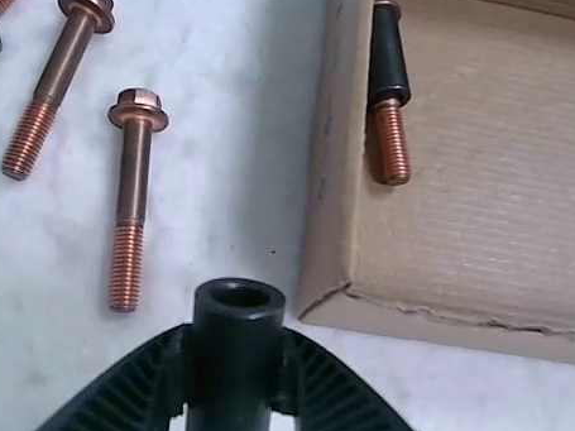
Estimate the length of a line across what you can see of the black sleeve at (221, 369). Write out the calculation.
Actual size ≈ 2.1 cm
Edge pixels: (185, 367), (282, 374)
Size in the image = √((282 − 185)² + (374 − 367)²) = 97 px
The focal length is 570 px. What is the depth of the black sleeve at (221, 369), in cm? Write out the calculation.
Distance from the camera = focal length × actual size / size in the image = 570 × 2.1 / 97 = 12.3 cm
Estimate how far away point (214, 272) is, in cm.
19.3
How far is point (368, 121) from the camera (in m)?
0.21
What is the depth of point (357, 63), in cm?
16.6
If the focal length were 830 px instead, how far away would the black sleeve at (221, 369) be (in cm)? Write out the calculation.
Distance from the camera = focal length × actual size / size in the image = 830 × 2.1 / 97 = 18.0 cm
